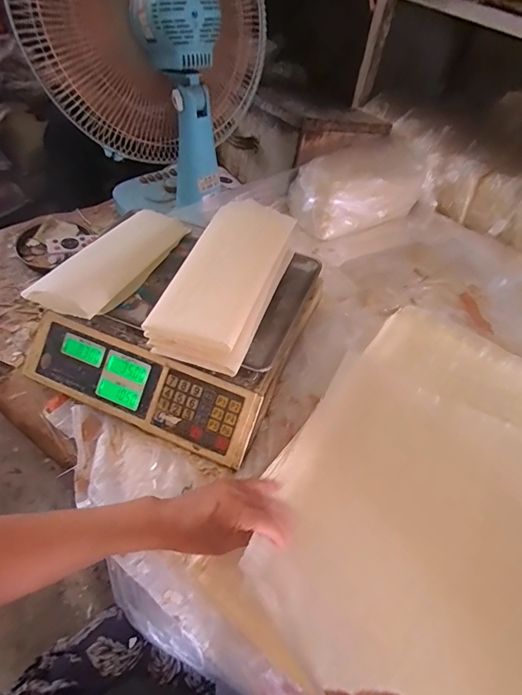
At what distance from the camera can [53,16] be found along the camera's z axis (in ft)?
1.879

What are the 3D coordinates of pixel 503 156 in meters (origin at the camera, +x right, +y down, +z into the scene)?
(0.525, -0.415, 0.852)

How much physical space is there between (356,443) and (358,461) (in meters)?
0.023

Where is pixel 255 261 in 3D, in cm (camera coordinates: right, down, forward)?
(-0.7, -10.6, 48.7)

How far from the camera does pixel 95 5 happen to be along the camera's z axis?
59.9 cm

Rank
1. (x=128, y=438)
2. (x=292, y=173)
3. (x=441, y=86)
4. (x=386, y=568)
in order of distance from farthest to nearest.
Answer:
(x=441, y=86), (x=292, y=173), (x=128, y=438), (x=386, y=568)

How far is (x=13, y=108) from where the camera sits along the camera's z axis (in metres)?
1.266

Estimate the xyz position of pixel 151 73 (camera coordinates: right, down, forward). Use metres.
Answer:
(-0.183, -0.457, 0.656)

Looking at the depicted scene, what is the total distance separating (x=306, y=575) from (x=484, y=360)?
1.367ft

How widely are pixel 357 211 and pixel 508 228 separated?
33.2 cm

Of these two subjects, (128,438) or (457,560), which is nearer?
(457,560)

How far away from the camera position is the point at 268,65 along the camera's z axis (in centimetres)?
119.7

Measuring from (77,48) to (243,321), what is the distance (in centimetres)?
53.4

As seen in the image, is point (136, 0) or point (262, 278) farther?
point (136, 0)

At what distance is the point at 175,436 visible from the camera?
49.8 centimetres

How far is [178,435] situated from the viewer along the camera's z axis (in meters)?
0.496

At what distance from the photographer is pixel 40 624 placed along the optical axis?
2.515ft

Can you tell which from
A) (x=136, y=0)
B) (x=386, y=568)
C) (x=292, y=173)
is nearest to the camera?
(x=386, y=568)

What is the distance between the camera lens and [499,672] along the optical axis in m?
0.346

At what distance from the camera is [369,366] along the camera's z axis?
574mm

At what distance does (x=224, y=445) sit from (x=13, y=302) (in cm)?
46.0

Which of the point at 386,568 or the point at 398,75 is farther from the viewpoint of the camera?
the point at 398,75

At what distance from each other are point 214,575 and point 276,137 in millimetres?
796
